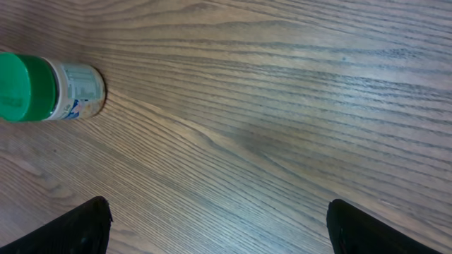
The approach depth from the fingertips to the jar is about 143 mm.
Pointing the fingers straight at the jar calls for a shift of 168 mm left and 10 mm up.
